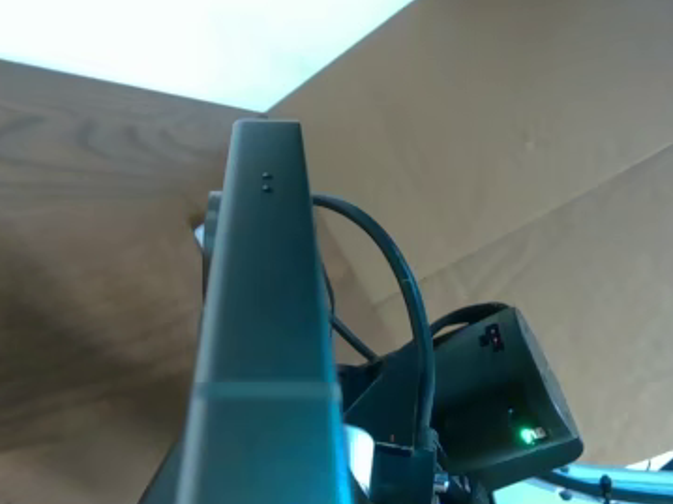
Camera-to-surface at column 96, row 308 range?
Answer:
51.1 cm
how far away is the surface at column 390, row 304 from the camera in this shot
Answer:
104.6 cm
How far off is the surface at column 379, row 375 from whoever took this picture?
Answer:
27.1 cm
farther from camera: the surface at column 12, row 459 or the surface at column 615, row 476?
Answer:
the surface at column 12, row 459
